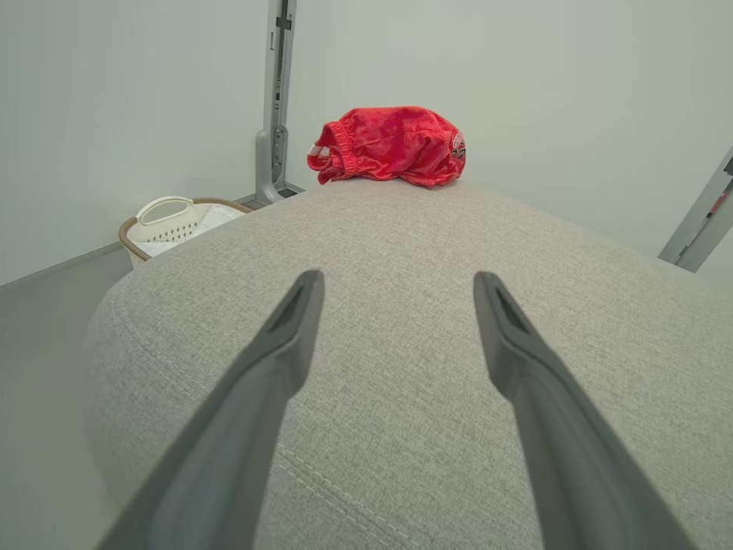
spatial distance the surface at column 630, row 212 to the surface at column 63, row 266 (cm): 109
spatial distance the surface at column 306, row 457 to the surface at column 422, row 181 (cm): 38
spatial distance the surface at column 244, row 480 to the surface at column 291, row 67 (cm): 106
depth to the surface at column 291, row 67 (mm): 945
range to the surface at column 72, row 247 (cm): 68
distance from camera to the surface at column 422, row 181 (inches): 20
